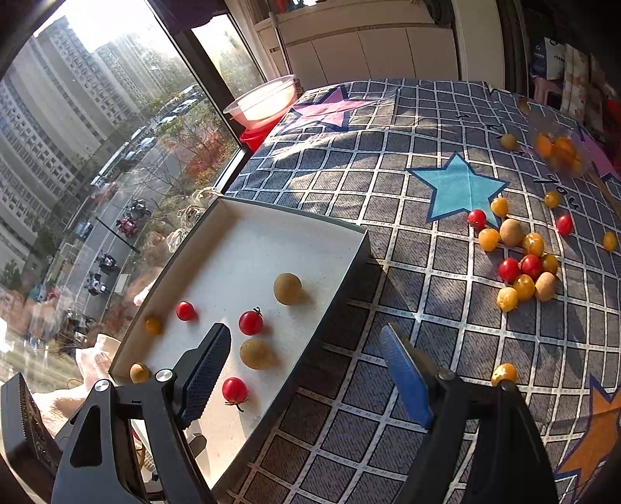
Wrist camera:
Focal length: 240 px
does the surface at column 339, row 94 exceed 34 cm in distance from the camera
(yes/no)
yes
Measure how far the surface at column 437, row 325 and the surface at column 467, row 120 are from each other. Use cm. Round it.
approx. 35 cm
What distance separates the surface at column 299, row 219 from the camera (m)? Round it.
approx. 0.24 m
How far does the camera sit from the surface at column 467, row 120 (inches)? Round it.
approx. 11 in
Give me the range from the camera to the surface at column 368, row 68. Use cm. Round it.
approx. 105 cm
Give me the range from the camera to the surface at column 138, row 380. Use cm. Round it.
approx. 20 cm
